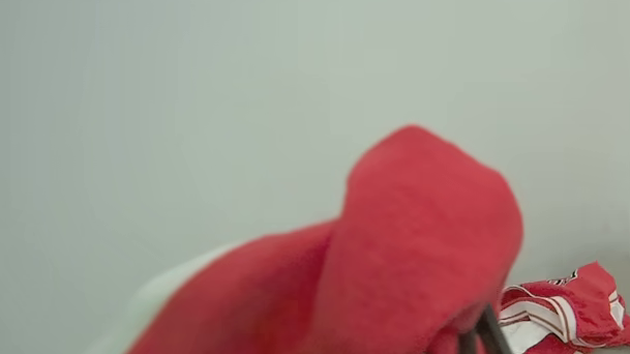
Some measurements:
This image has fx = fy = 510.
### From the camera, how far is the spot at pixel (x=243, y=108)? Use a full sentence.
The spot at pixel (x=243, y=108) lies at roughly 0.685 m from the camera.

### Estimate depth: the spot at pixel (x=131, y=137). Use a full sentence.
In this image, the depth of the spot at pixel (x=131, y=137) is roughly 0.630 m.

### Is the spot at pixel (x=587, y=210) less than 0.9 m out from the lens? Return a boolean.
False

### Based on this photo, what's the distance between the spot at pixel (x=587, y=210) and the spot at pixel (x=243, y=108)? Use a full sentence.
Measured point to point, the spot at pixel (x=587, y=210) and the spot at pixel (x=243, y=108) are 0.890 m apart.

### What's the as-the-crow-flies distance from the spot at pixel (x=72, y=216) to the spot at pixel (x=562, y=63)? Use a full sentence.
As the crow flies, the spot at pixel (x=72, y=216) to the spot at pixel (x=562, y=63) is 0.868 m.

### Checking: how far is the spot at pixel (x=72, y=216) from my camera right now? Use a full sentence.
The distance from the camera to the spot at pixel (x=72, y=216) is 0.616 m.

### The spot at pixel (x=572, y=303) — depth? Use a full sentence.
In this image, the depth of the spot at pixel (x=572, y=303) is roughly 0.553 m.

